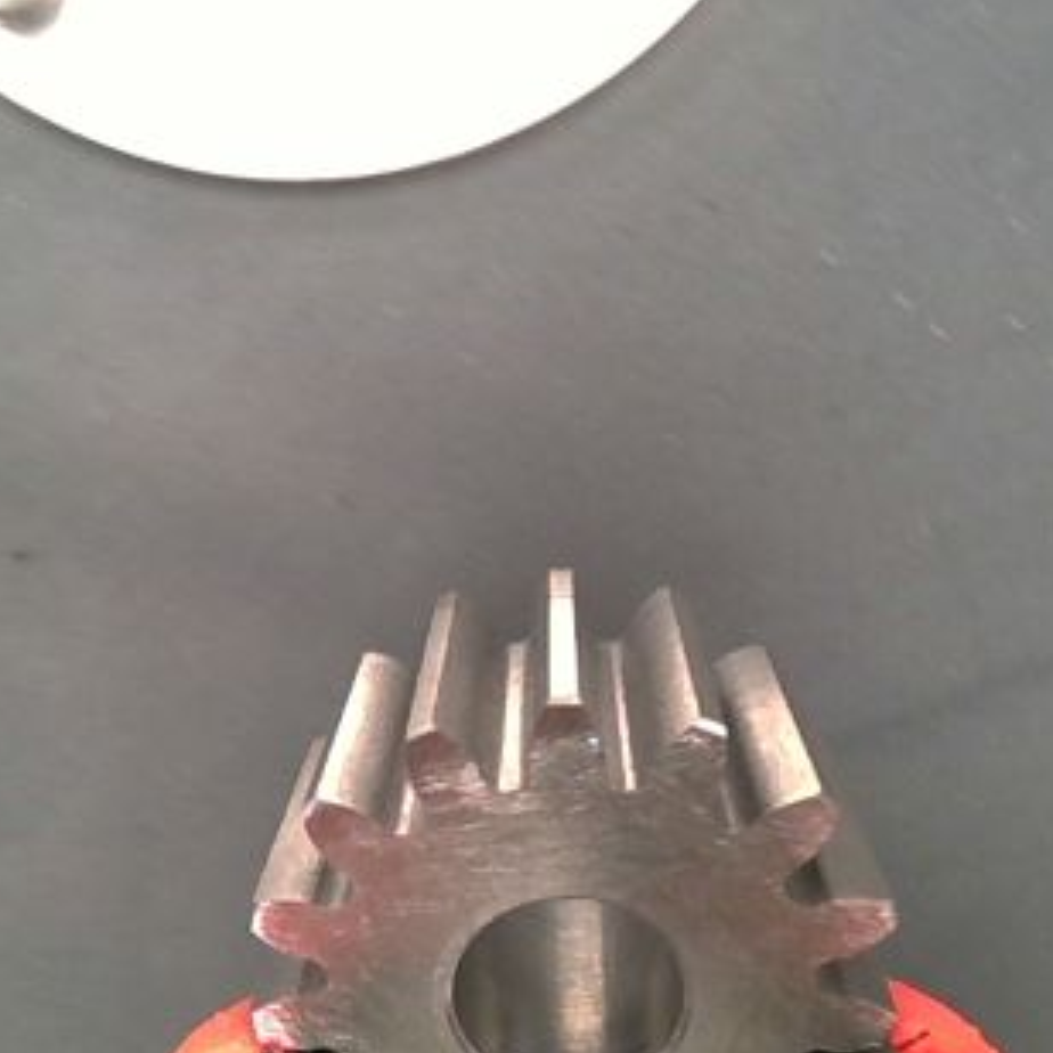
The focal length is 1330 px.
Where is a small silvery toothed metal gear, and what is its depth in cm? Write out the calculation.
Pixel: (569, 883)
Edges: (274, 1015), (838, 815)
Span in pixels = sqrt((838 - 274)^2 + (1015 - 815)^2) = 598 px
Actual span: about 3.7 cm
Depth = focal length * actual span / span in pixels = 1330 * 3.7 / 598 = 8.2 cm
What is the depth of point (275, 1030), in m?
0.086
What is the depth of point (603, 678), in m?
0.087
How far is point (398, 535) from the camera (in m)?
0.181
